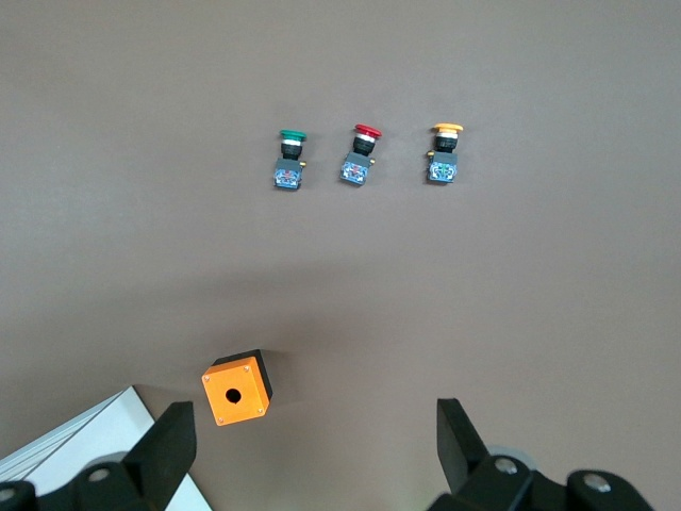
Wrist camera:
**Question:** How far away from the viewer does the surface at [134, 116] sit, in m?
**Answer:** It's about 0.585 m away.

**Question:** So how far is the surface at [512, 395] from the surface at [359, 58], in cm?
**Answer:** Approximately 54.5 cm.

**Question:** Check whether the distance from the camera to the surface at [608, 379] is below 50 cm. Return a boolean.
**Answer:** False

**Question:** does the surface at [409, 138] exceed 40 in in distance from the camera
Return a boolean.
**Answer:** False

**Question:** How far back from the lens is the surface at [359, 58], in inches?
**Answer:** Close to 22.3 in.

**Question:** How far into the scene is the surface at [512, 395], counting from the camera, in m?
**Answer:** Close to 0.628 m.

